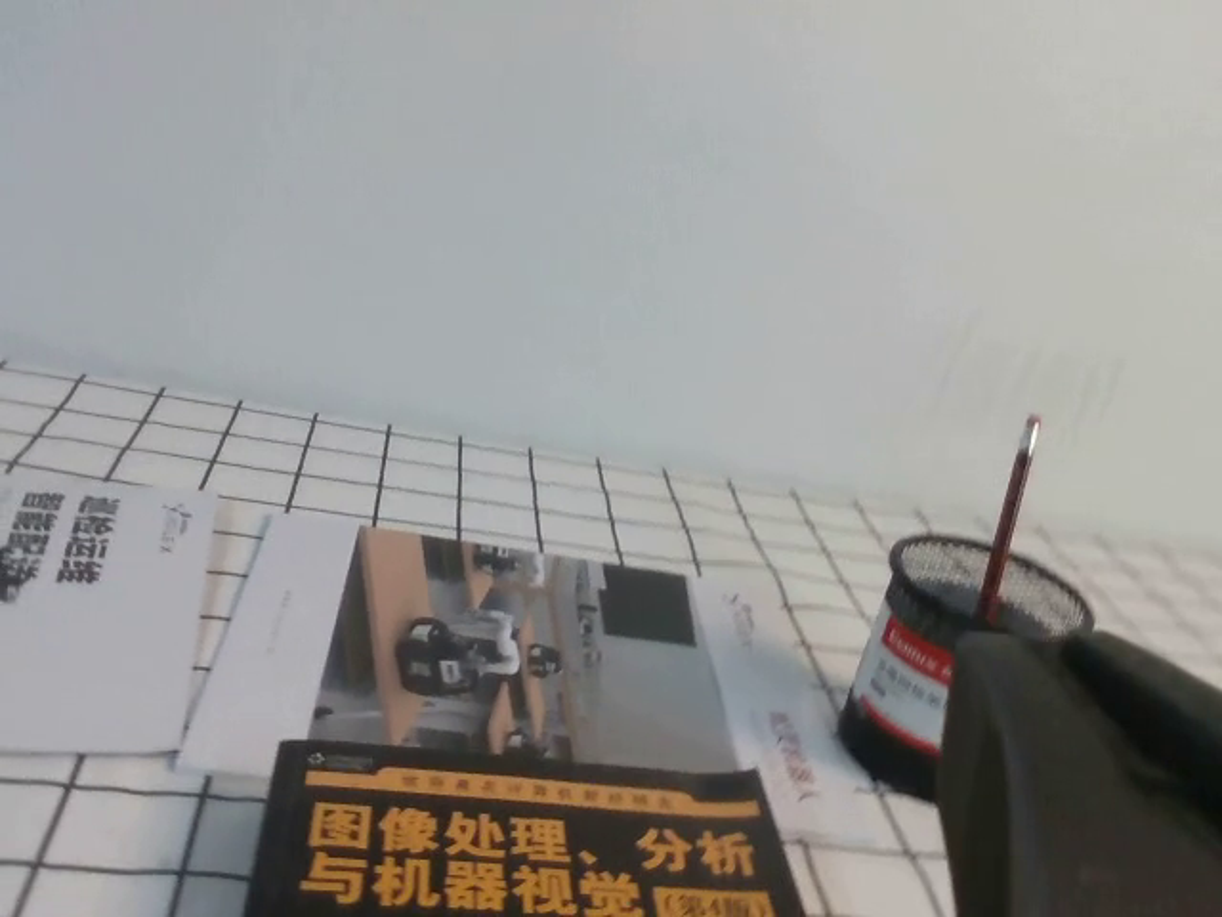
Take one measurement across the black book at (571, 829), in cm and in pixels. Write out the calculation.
Real span ≈ 18.2 cm
Opposite edges: (262, 829), (776, 829)
Apparent span = 776 - 262 = 514 px
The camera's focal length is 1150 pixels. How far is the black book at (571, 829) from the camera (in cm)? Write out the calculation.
Depth = focal length · real span / apparent span = 1150 · 18.2 / 514 = 40.7 cm
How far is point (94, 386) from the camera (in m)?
0.72
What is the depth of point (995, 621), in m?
0.48
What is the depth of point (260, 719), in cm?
48.0
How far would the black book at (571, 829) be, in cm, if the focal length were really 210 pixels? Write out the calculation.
Depth = focal length · real span / apparent span = 210 · 18.2 / 514 = 7.4 cm
